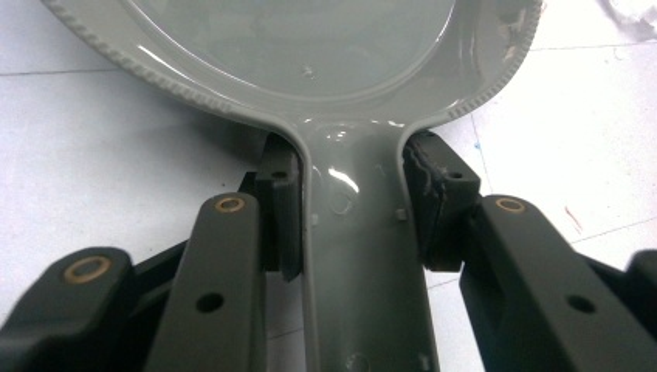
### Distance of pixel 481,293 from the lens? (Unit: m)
About 0.075 m

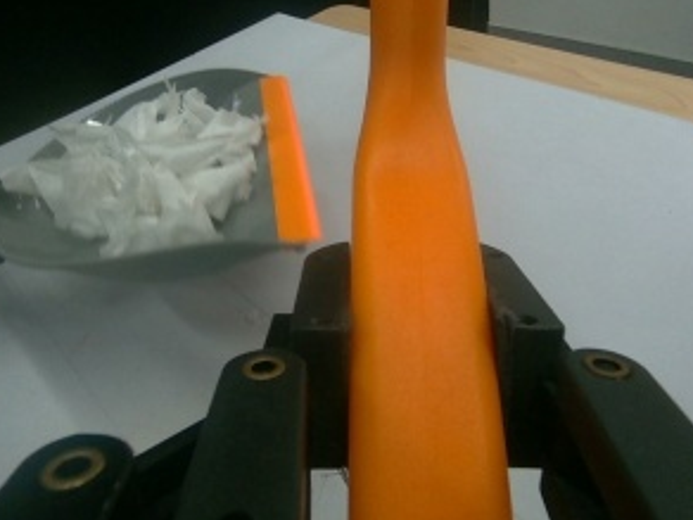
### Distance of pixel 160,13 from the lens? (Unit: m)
About 0.540 m

